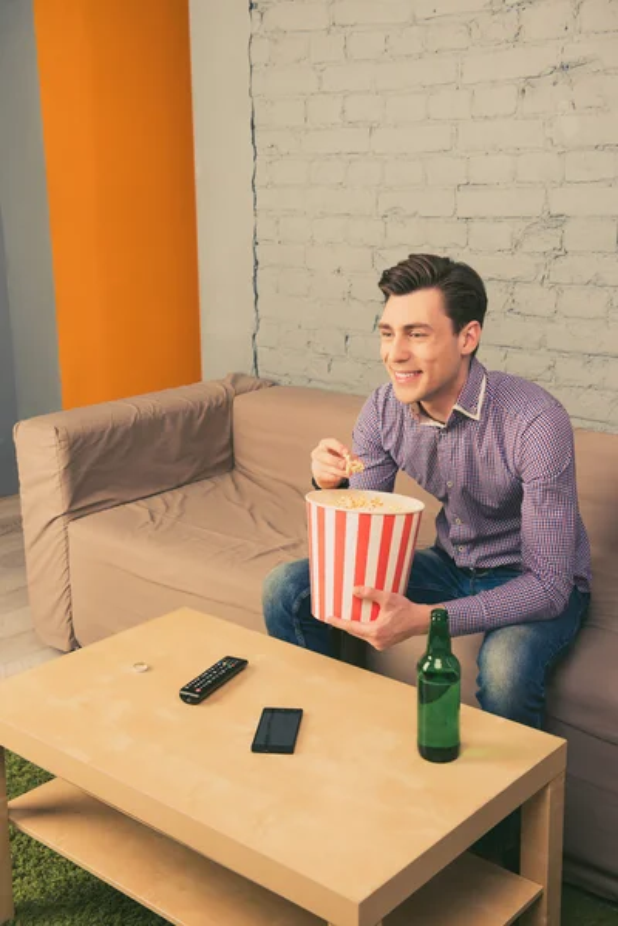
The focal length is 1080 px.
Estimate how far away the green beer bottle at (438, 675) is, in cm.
147.8
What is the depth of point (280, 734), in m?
1.565
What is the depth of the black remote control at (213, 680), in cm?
172.6
